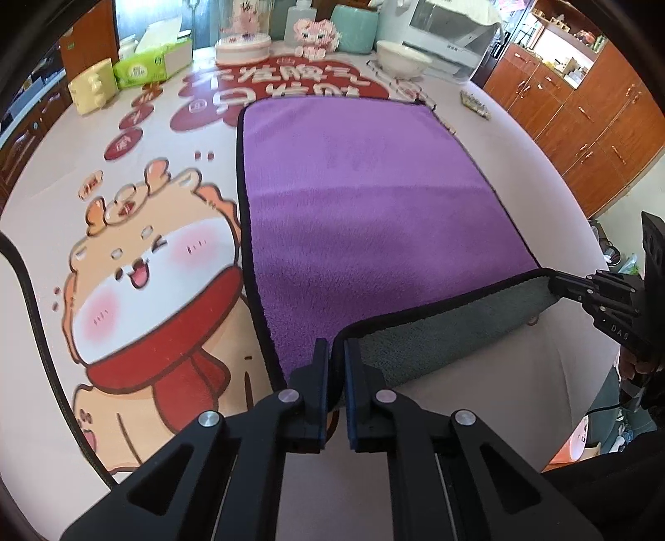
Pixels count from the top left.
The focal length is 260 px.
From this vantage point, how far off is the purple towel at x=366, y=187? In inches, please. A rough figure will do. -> approx. 8 in
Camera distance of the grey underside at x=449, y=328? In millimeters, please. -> approx. 155 mm
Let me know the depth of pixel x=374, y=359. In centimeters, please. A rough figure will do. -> approx. 14 cm
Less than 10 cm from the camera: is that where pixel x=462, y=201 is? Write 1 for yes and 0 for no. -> 0
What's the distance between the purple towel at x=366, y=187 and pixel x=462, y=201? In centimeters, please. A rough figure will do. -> approx. 11 cm
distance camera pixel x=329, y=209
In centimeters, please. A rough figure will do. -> approx. 20 cm
